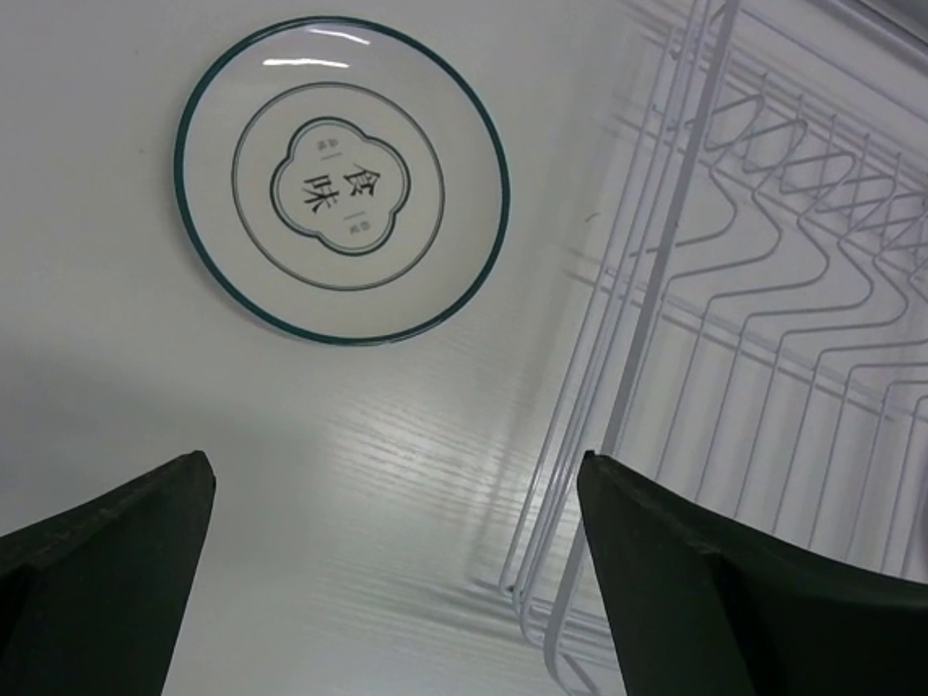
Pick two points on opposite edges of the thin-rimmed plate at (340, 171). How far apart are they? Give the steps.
Physical size ≈ 18.4 cm
Edge pixels: (174, 181), (507, 181)
Apparent size = 507 - 174 = 333 px
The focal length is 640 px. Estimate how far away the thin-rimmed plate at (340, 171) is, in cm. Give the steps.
Distance = focal length · physical size / apparent size = 640 · 18.4 / 333 = 35.4 cm
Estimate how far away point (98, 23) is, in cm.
32.5
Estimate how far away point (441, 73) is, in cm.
36.3
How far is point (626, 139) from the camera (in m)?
0.41
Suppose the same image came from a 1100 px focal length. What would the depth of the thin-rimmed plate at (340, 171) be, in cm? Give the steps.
Distance = focal length · physical size / apparent size = 1100 · 18.4 / 333 = 60.8 cm
